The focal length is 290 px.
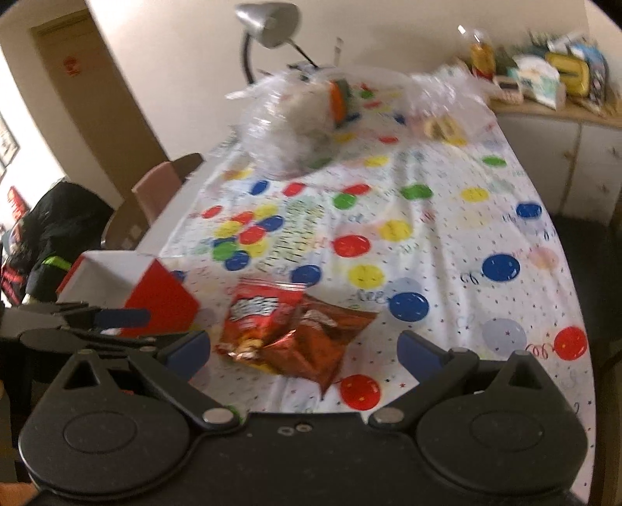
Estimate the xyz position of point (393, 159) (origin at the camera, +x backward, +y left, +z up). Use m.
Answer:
(-0.476, -0.157, 0.187)

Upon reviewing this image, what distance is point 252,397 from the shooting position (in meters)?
0.275

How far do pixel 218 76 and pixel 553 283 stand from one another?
1.097m

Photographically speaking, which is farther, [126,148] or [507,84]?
[126,148]

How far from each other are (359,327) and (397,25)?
2.840 feet

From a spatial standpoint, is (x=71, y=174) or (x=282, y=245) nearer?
(x=282, y=245)

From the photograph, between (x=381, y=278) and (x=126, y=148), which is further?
(x=126, y=148)

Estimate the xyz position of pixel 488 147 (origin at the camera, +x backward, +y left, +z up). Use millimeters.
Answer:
(-429, -340, 218)

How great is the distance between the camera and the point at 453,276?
294mm

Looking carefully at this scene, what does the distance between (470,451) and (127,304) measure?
1.091ft

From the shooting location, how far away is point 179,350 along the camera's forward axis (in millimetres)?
95

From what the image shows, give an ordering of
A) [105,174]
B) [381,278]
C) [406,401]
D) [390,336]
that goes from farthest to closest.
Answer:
[105,174], [381,278], [390,336], [406,401]

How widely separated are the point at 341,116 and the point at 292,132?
19.9 centimetres

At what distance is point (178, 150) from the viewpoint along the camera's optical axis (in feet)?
3.735

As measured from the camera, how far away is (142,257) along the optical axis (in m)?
0.336

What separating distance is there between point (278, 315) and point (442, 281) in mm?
180

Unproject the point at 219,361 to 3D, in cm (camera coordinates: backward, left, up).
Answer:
(-31.6, 10.0, -11.3)

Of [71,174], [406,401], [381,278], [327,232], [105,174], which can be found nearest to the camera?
[406,401]

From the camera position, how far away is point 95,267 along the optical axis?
44.9 cm

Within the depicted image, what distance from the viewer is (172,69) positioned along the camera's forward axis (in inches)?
32.79

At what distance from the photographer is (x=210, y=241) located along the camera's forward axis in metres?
0.483

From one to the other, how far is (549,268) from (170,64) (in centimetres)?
124.5

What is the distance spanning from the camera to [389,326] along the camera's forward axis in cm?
28.3
